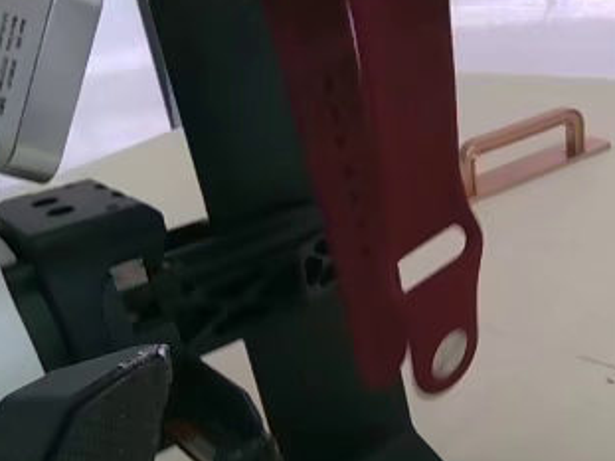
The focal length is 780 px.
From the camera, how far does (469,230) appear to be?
0.515 feet

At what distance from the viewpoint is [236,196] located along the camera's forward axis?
0.18m

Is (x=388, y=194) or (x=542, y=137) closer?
(x=388, y=194)

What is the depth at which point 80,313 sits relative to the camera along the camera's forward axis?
146 millimetres

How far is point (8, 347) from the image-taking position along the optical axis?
5.32 inches

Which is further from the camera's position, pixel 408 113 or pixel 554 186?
pixel 554 186

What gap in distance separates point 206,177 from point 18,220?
0.04 meters

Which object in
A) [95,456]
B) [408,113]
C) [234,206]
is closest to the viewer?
[95,456]

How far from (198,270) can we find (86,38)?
0.05m

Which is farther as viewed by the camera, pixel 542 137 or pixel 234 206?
pixel 542 137

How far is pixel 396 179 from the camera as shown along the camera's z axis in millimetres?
142

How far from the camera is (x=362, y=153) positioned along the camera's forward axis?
0.478 ft

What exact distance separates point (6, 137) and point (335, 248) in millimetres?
62

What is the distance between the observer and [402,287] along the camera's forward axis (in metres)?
0.16

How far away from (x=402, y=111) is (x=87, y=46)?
55mm

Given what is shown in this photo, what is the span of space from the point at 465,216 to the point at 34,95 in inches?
3.18

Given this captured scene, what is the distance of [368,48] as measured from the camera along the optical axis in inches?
5.11

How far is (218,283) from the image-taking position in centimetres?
16.8

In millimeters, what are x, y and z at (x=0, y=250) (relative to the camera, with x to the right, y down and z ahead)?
(-57, 4, 149)

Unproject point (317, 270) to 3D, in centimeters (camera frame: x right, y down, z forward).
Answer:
(0.2, 0.9, 18.5)

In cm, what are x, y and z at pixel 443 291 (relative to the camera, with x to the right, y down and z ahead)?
(2.9, 1.3, 16.3)

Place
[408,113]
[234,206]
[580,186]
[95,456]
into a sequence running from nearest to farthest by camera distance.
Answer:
[95,456]
[408,113]
[234,206]
[580,186]

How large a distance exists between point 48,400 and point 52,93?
75 mm
